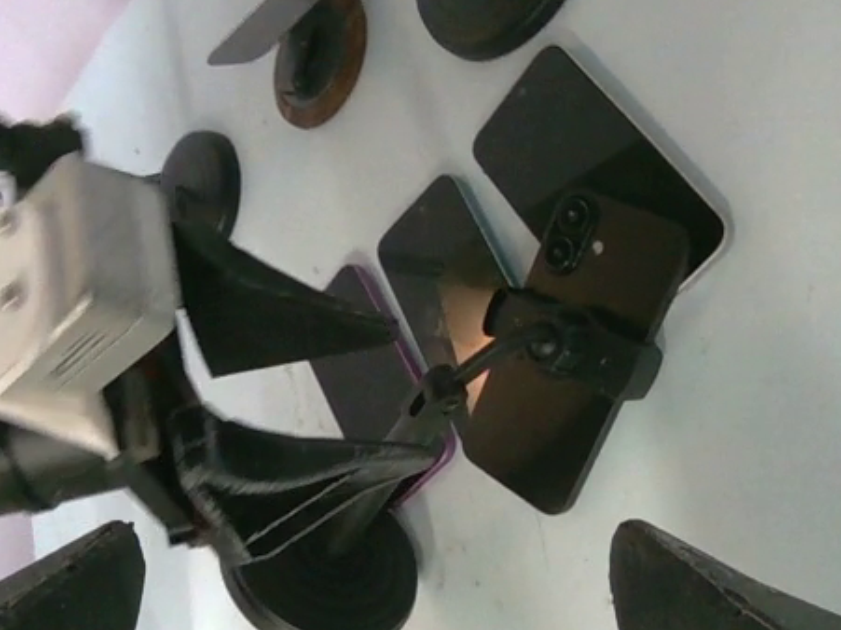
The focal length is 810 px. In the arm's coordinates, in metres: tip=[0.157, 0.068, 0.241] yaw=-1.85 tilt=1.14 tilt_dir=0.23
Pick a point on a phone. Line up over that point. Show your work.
Phone: at (366, 379)
Going straight down, the gripper lands at: (832, 485)
Offset right in the picture ≈ -0.258 m
Offset up in the picture ≈ 0.061 m
Picture right, in the arm's axes = (cos(yaw), sin(yaw)) = (cos(-1.85), sin(-1.85)) = (-0.276, -0.961)
Picture up, in the arm's axes = (-sin(yaw), cos(yaw)) = (0.961, -0.276)
Move = offset right · picture right + offset up · picture up = -0.258 · (-0.276, -0.961) + 0.061 · (0.961, -0.276) = (0.130, 0.231) m
New position = tip + move = (0.157, 0.068) + (0.130, 0.231) = (0.287, 0.299) m
Distance to move = √(0.130² + 0.231²) = 0.265 m
Already lined up (within 0.02 m)? 0.265 ≥ 0.02, so no
